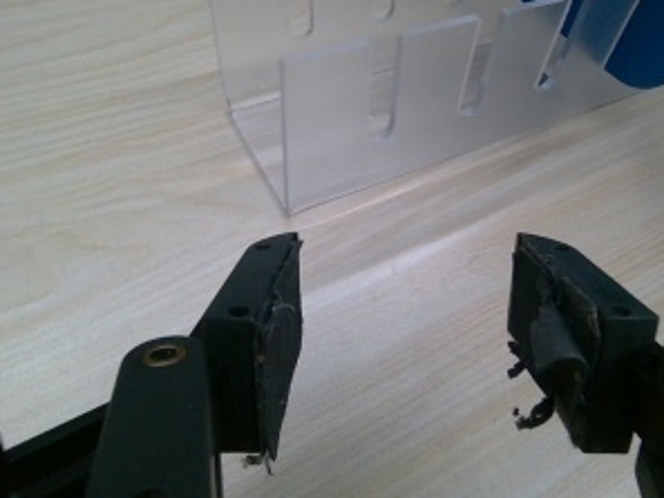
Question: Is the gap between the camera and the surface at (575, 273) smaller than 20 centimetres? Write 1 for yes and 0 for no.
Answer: 1

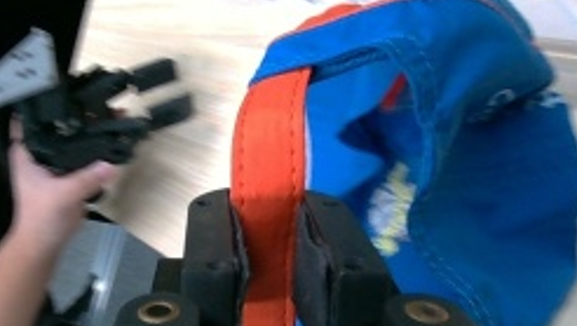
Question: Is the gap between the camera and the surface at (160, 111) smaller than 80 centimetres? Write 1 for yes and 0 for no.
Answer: 1

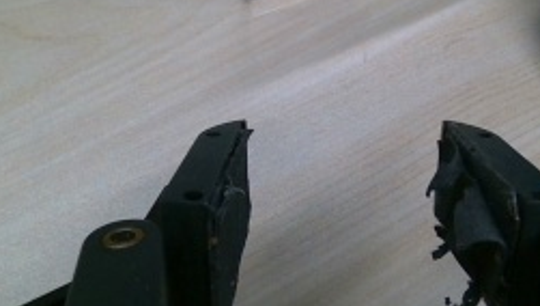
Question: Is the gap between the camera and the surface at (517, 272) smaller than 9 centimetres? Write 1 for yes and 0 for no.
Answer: 1

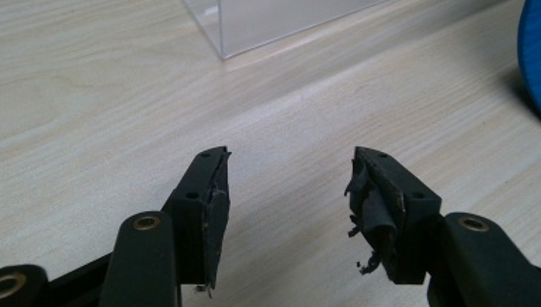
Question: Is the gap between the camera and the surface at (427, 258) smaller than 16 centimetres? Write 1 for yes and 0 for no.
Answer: 1

